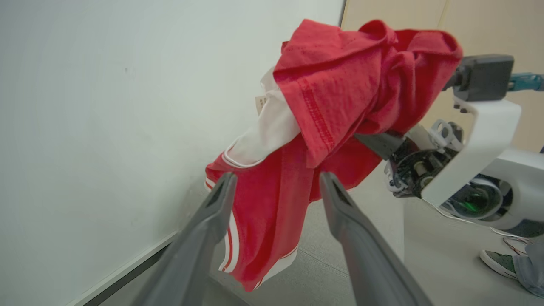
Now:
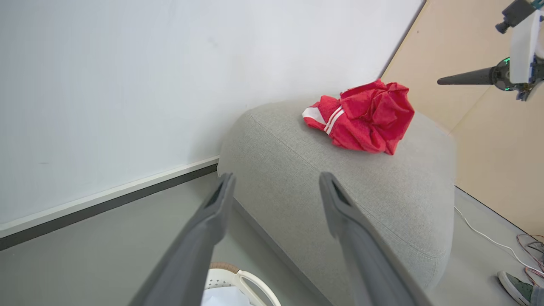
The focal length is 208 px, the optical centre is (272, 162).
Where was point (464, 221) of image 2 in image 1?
[437, 209]
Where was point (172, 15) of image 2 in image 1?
[97, 132]
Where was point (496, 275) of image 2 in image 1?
[478, 255]
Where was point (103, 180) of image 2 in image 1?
[71, 289]
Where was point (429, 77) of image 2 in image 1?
hidden
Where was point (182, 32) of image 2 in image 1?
[112, 140]
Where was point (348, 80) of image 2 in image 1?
hidden
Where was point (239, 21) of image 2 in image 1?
[164, 112]
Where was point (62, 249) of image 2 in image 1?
out of view
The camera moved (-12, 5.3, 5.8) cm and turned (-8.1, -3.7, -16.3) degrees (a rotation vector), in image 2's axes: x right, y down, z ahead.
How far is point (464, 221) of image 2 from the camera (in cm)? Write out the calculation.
In image 1: (437, 209)
Lens distortion: too large to triangulate
Depth by eye ≈ 107.1 cm
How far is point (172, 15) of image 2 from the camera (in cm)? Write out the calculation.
In image 1: (97, 132)
Lens distortion: too large to triangulate
Depth by eye ≈ 37.9 cm
